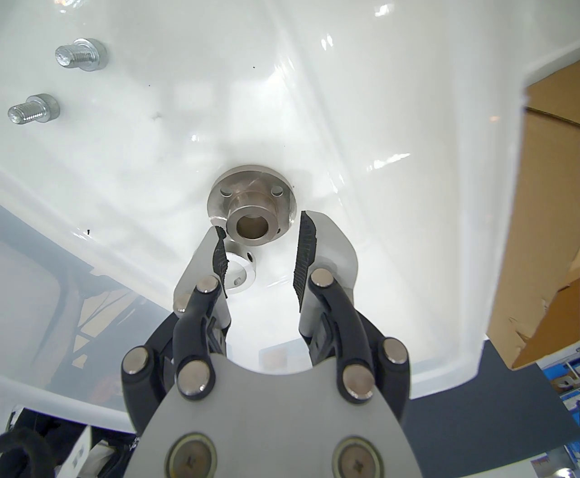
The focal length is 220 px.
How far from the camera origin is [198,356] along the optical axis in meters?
0.062

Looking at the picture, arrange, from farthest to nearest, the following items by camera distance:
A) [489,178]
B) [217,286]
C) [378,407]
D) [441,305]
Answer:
[441,305] > [489,178] > [217,286] > [378,407]

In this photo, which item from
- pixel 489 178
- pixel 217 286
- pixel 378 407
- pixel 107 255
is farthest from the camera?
pixel 107 255

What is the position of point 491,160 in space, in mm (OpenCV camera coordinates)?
(141, -46, 131)

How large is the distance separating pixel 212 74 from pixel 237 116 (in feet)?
0.068

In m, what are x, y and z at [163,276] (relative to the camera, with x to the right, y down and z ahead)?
(-0.099, 0.041, 0.186)

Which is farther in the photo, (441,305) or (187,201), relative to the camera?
(441,305)

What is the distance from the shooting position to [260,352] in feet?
0.964

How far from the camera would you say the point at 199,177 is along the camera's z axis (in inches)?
5.16

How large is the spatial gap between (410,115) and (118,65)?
5.75 inches

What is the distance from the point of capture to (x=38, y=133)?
0.108 m

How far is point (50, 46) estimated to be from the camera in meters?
0.085

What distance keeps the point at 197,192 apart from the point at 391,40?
13.0 centimetres

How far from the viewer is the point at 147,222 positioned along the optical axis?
0.150 m

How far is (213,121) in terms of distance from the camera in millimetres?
112

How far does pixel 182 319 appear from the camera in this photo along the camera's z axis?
0.245 ft

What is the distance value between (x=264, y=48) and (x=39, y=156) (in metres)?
0.137

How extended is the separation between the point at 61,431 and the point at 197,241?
0.981 meters

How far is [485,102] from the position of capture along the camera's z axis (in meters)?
0.109

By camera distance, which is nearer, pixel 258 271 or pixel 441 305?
pixel 258 271

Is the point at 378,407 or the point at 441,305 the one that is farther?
the point at 441,305

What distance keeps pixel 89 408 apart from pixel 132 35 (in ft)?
0.626

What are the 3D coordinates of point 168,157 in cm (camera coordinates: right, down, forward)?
(-6.2, -4.1, 12.2)
